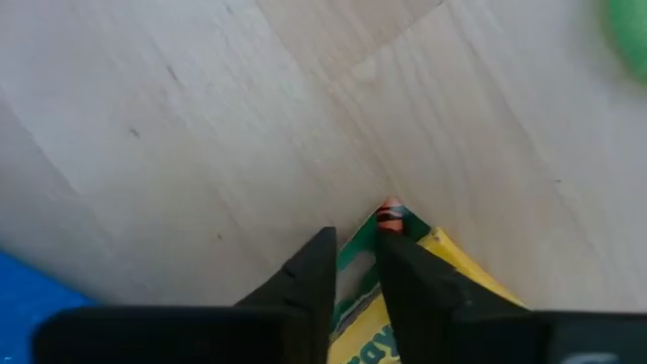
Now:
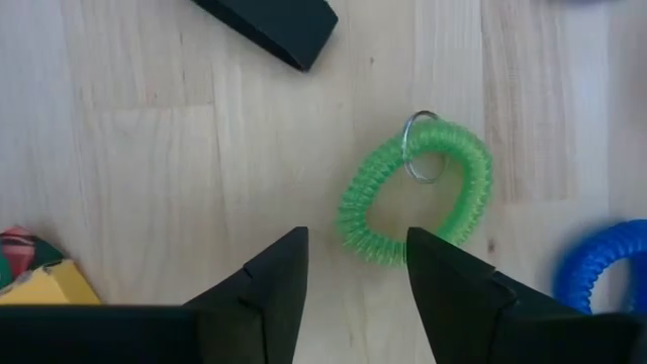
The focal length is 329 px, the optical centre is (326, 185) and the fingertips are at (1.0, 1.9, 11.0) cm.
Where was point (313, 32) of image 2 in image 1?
out of view
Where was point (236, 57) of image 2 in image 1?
out of view
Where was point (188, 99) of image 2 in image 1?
[415, 13]
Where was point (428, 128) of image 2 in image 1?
out of view
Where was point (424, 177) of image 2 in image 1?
out of view
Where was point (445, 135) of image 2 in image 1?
out of view
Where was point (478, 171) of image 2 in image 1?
out of view
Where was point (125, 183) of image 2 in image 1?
[396, 132]
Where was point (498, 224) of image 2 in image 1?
out of view
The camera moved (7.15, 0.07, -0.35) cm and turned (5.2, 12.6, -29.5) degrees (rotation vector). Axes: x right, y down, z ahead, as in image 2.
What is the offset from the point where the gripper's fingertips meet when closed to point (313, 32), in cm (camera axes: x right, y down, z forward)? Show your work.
In image 1: out of view, so can't triangulate
Estimated depth ≈ 10.1 cm
Right of the camera = (x - centre x) · depth / focal length = (313 - 326) · 10.1 / 329 = -0.4 cm
Down from the camera = (y - centre y) · depth / focal length = (32 - 185) · 10.1 / 329 = -4.7 cm
From the fingertips = (right, down, depth) - fingertips = (-0.4, -4.7, 10.1) - (1.0, 1.9, 11.0) = (-1.4, -6.6, -0.9) cm
Between the fingers? no
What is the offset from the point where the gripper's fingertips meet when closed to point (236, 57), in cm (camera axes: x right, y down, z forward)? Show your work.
In image 1: out of view, so can't triangulate
Estimated depth ≈ 11.1 cm
Right of the camera = (x - centre x) · depth / focal length = (236 - 326) · 11.1 / 329 = -3.0 cm
Down from the camera = (y - centre y) · depth / focal length = (57 - 185) · 11.1 / 329 = -4.3 cm
From the fingertips = (right, down, depth) - fingertips = (-3.0, -4.3, 11.1) - (1.0, 1.9, 11.0) = (-4.0, -6.2, 0.1) cm
Between the fingers? no
